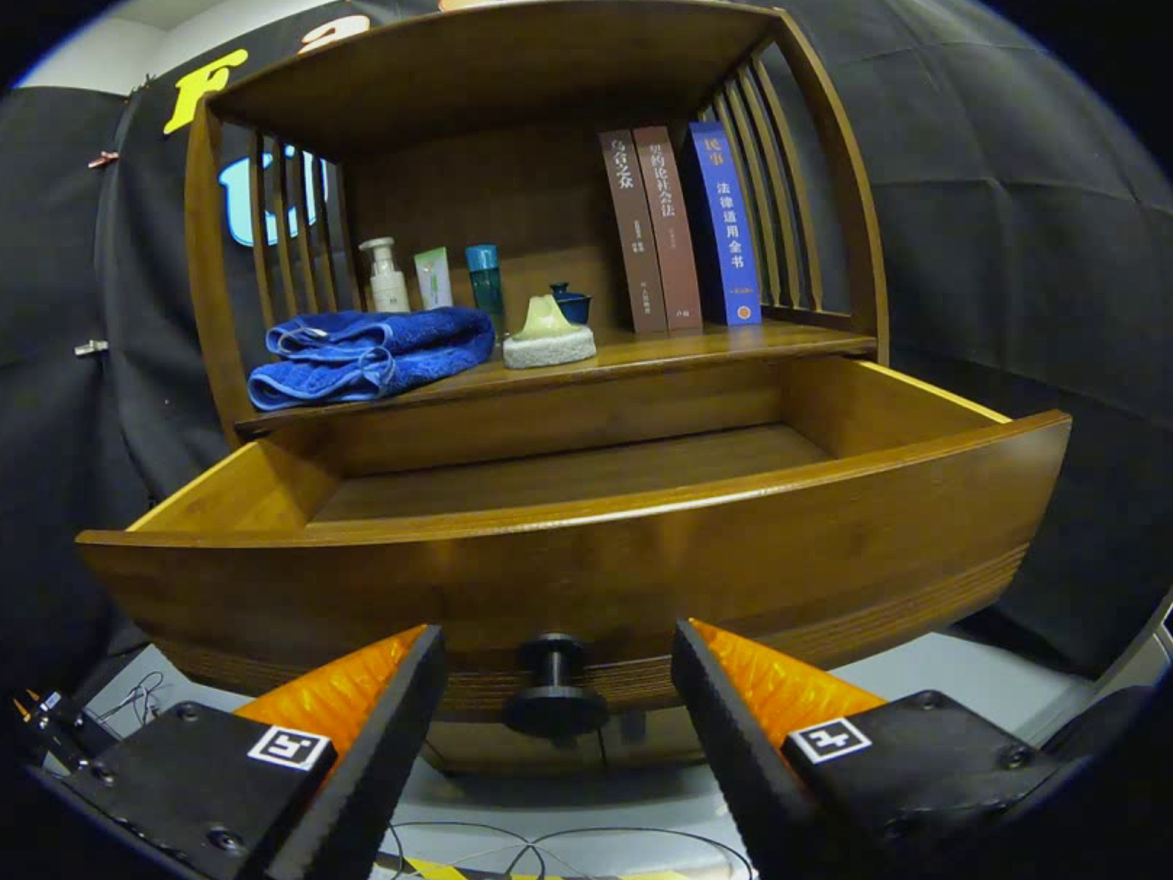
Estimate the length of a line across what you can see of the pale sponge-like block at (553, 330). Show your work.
Actual size: about 6.0 cm
Edges: (512, 334), (587, 327)
Apparent size = sqrt((587 - 512)^2 + (334 - 327)^2) = 75 px
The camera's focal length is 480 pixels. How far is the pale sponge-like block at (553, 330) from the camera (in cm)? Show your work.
Depth = focal length * actual size / apparent size = 480 * 6.0 / 75 = 38.4 cm
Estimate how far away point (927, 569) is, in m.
0.15
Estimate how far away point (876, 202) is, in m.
0.67
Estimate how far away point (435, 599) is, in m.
0.14
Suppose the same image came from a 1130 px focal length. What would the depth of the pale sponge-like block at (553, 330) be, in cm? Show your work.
Depth = focal length * actual size / apparent size = 1130 * 6.0 / 75 = 90.4 cm
